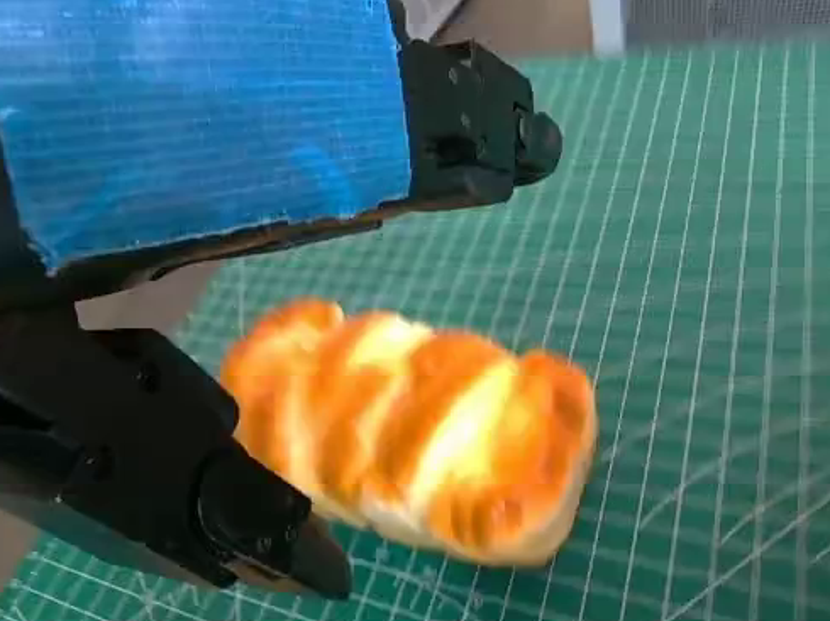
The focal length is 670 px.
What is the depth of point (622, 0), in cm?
125.7
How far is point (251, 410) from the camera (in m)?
0.188
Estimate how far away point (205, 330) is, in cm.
27.7
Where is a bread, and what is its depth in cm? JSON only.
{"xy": [434, 439], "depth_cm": 16.3}
